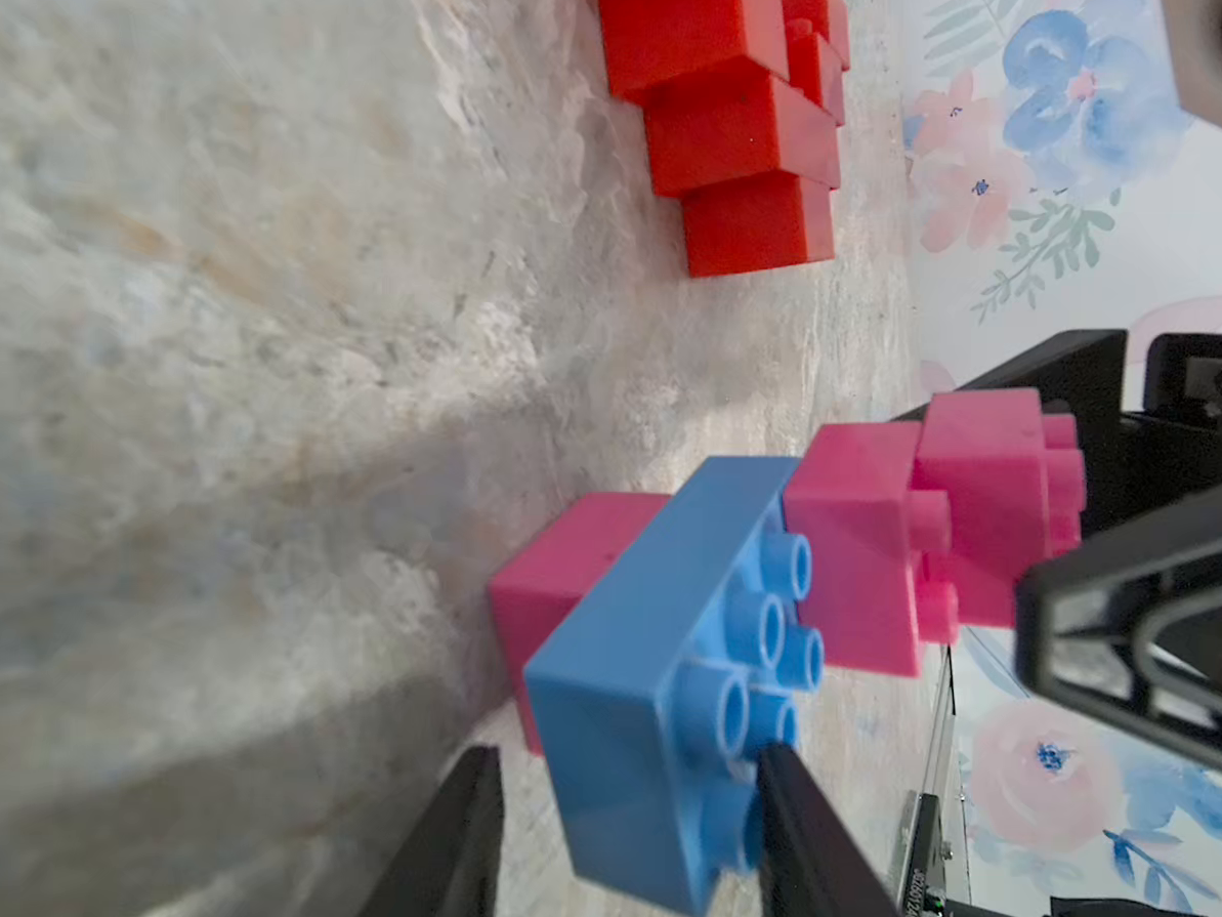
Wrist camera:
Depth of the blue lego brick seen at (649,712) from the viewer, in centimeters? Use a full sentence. Relative to the camera, the blue lego brick seen at (649,712) sits at a depth of 7.5 centimeters.
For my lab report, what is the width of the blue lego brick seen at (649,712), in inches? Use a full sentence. Width-wise, the blue lego brick seen at (649,712) comes in at 1.3 inches.
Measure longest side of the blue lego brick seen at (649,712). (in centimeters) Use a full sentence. From one end to the other, the blue lego brick seen at (649,712) is roughly 6.5 centimeters.
